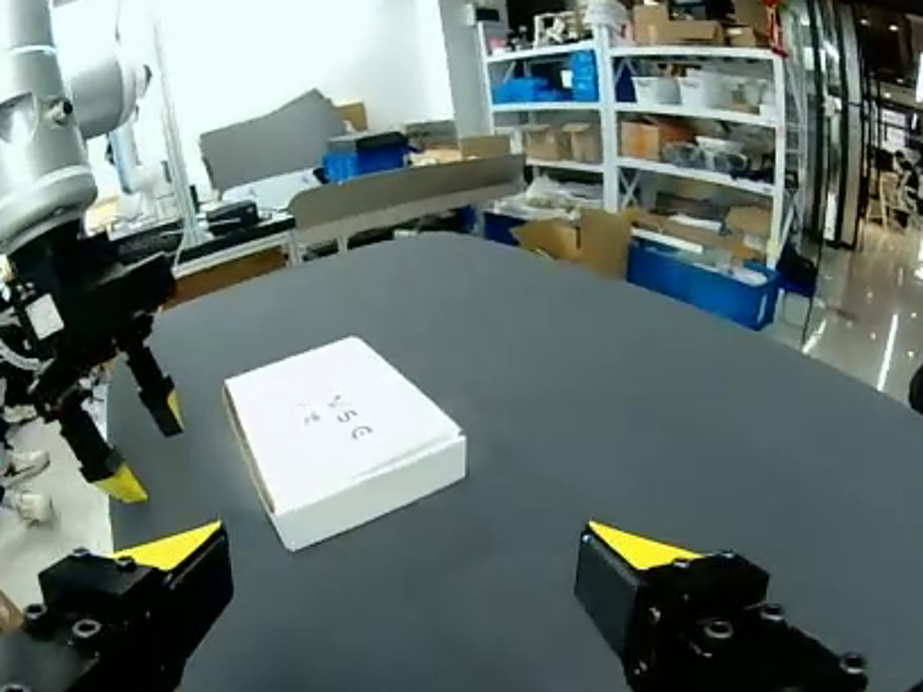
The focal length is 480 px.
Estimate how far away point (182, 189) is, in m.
1.263
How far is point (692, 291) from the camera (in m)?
2.102
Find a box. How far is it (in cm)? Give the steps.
Location: (348, 429)
Opposite edges: (251, 470), (427, 397)
Size in the image = √((427 − 251)² + (470 − 397)²) = 191 px
True size ≈ 13.8 cm
Depth = focal length × true size ÷ size in the image = 480 × 13.8 ÷ 191 = 34.7 cm
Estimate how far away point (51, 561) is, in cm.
116.3
